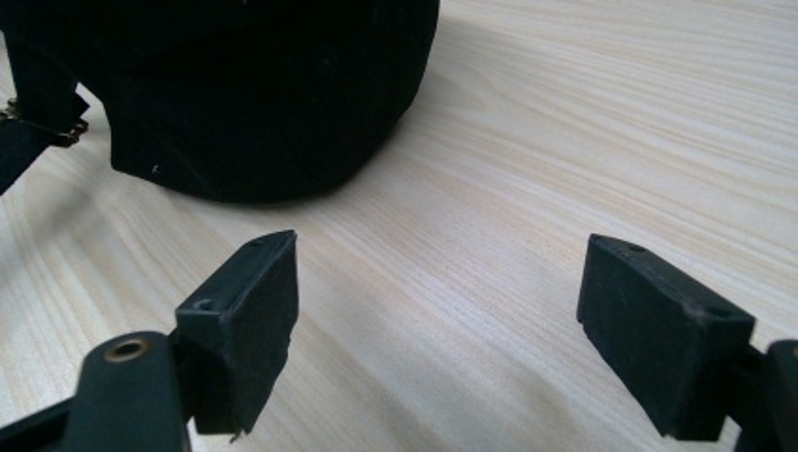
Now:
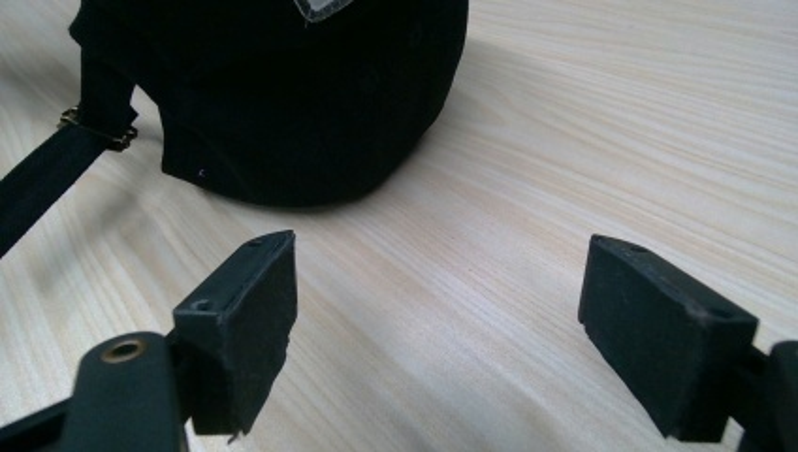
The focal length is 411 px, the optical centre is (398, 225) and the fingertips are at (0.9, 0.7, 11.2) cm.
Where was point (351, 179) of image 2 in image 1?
[316, 172]
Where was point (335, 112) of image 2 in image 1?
[296, 100]
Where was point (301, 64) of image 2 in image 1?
[253, 48]
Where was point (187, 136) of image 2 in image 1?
[133, 130]
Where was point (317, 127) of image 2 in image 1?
[276, 117]
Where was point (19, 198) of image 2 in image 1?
out of view
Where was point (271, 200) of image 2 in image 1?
[233, 197]
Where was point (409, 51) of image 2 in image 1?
[374, 31]
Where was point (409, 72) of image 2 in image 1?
[376, 54]
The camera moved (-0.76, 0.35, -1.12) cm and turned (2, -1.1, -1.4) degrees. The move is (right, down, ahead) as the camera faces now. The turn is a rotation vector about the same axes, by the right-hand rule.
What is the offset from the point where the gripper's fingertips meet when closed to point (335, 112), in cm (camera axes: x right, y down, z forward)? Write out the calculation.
Same point in image 1: (296, 100)
Lens distortion: small
Corrected for the turn = (296, 100) rotated by (-2, 1.1, 1.4) degrees = (308, 114)
Parallax in x = 308 - 335 = -27 px
Pixels from centre = 308 - 398 = -90 px
Depth = (focal length * move right - pixels from centre * move ahead) / parallax = (411 * (-0.76) - (-90) * (-1.12)) / (-27) = (-312.36 - 100.8) / (-27) = -413.16 / (-27) = 15.3 cm
Right of the camera = (x - centre x) * depth / focal length = (335 - 398) * 15.3 / 411 = -2.3 cm
Down from the camera = (y - centre y) * depth / focal length = (112 - 225) * 15.3 / 411 = -4.2 cm
From the fingertips = (right, down, depth) - fingertips = (-2.3, -4.2, 15.3) - (0.9, 0.7, 11.2) = (-3.2, -4.9, 4.1) cm
Between the fingers? no
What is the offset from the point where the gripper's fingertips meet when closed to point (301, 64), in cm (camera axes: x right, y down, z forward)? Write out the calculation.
Same point in image 1: (253, 48)
Lens distortion: small
Corrected for the turn = (253, 48) rotated by (-2, 1.1, 1.4) degrees = (268, 63)
Parallax in x = 268 - 301 = -33 px
Pixels from centre = 268 - 398 = -130 px
Depth = (focal length * move right - pixels from centre * move ahead) / parallax = (411 * (-0.76) - (-130) * (-1.12)) / (-33) = (-312.36 - 145.6) / (-33) = -457.96 / (-33) = 13.9 cm
Right of the camera = (x - centre x) * depth / focal length = (301 - 398) * 13.9 / 411 = -3.3 cm
Down from the camera = (y - centre y) * depth / focal length = (64 - 225) * 13.9 / 411 = -5.4 cm
From the fingertips = (right, down, depth) - fingertips = (-3.3, -5.4, 13.9) - (0.9, 0.7, 11.2) = (-4.2, -6.1, 2.7) cm
Between the fingers? no
